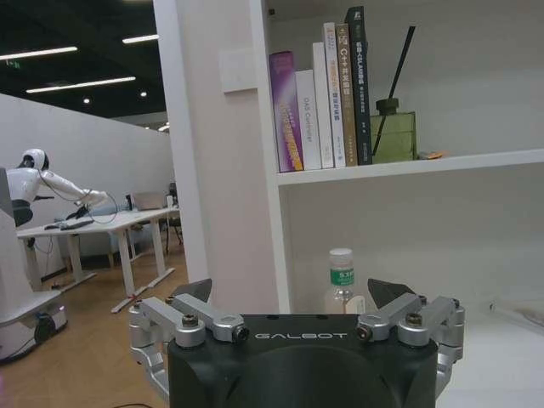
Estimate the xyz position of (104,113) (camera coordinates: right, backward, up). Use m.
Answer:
(-3.210, -6.311, 1.818)

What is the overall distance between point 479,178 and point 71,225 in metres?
3.18

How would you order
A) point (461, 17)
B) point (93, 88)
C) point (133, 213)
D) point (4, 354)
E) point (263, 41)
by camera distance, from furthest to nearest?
point (93, 88)
point (133, 213)
point (4, 354)
point (461, 17)
point (263, 41)

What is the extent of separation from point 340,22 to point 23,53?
273.44 inches

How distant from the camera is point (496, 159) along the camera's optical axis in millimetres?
501

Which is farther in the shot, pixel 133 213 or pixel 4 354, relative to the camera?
pixel 133 213

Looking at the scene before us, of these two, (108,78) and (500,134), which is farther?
(108,78)

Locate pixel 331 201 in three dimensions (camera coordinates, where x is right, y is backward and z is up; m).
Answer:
(0.135, -0.773, 0.018)

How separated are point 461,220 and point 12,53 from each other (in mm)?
7354

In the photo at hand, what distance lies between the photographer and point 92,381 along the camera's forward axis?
1.91 meters

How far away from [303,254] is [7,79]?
7195mm

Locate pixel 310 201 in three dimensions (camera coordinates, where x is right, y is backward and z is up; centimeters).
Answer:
(8.7, -77.8, 1.8)

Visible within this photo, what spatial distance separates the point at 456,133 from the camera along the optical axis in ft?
2.39

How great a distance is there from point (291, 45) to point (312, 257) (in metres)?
0.48

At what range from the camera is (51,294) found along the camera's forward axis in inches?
101.53

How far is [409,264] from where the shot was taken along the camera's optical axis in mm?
776

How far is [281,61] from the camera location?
1.861 feet

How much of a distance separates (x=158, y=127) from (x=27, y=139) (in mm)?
2583

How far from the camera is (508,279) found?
75.9 centimetres

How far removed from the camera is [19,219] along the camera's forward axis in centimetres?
239.1

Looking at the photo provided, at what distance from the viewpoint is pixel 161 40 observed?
759 mm

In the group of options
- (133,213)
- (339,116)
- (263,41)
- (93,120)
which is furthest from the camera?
(93,120)

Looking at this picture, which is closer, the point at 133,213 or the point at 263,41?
the point at 263,41
